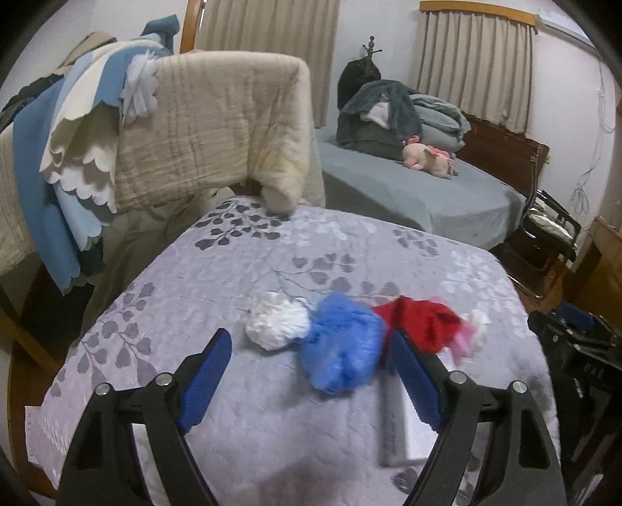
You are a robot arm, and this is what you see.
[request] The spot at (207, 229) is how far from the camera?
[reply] About 0.350 meters.
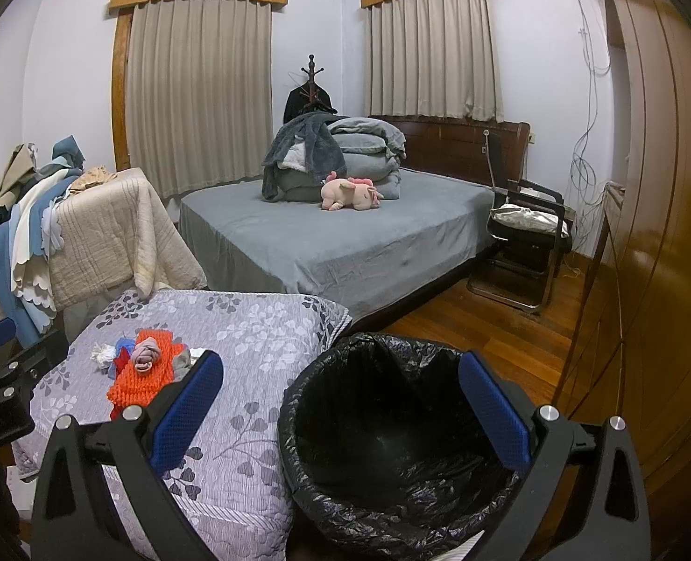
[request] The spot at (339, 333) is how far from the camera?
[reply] About 0.656 meters.
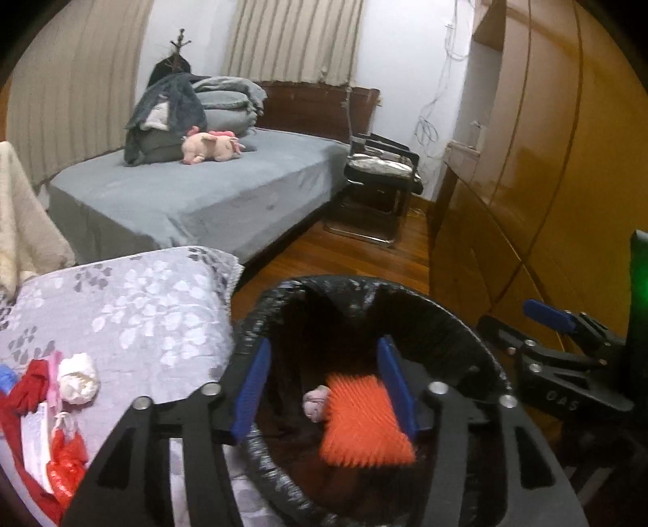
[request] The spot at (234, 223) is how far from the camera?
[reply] About 0.809 meters.
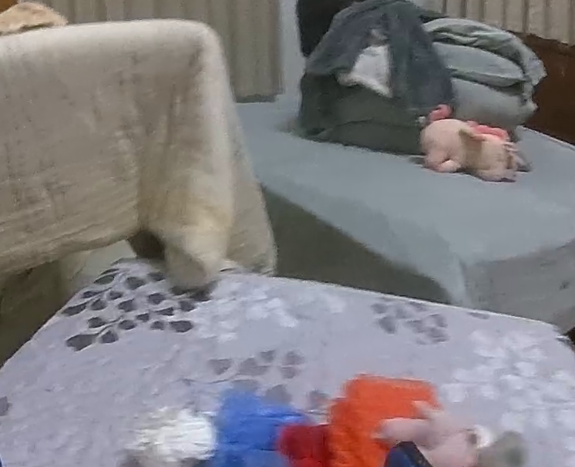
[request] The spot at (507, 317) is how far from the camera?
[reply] About 0.513 meters.
